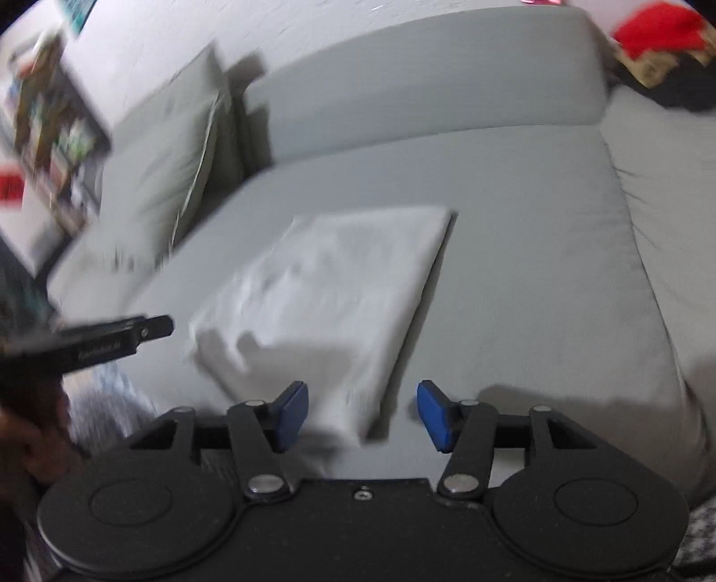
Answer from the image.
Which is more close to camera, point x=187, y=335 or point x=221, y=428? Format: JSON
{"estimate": "point x=221, y=428"}
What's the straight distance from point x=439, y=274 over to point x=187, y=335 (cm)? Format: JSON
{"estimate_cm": 31.9}
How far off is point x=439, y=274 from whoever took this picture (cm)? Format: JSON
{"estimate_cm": 30.6}
